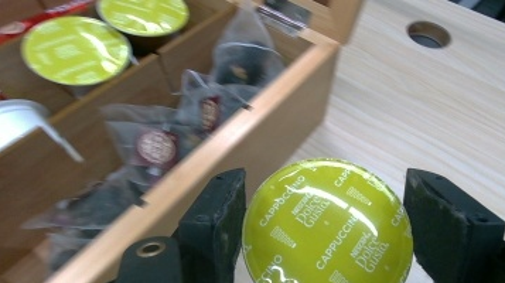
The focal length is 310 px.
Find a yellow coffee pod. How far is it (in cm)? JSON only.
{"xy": [328, 239], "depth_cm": 7.9}
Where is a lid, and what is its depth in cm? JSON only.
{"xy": [144, 17], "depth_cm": 20.0}
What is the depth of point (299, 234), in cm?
8.0
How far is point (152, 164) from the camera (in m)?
0.148
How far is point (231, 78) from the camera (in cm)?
19.2
